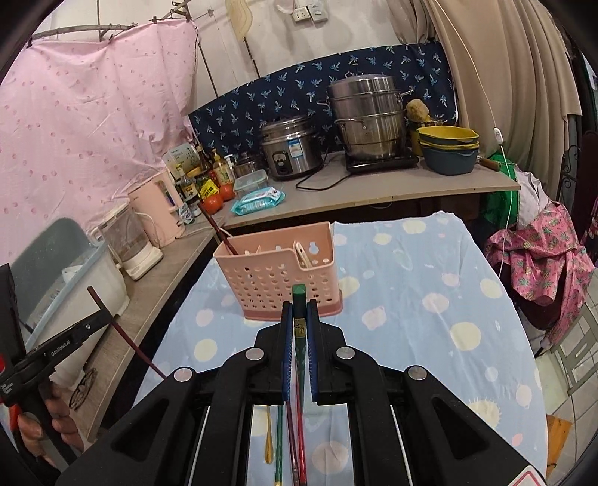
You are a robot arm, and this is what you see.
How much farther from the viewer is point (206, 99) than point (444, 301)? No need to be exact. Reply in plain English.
Just about 0.77 meters.
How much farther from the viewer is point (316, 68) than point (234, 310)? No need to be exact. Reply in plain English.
Just about 0.41 meters.
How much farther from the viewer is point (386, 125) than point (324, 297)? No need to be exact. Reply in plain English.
Just about 0.32 meters.
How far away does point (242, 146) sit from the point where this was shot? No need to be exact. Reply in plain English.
Maybe 1.21 meters.
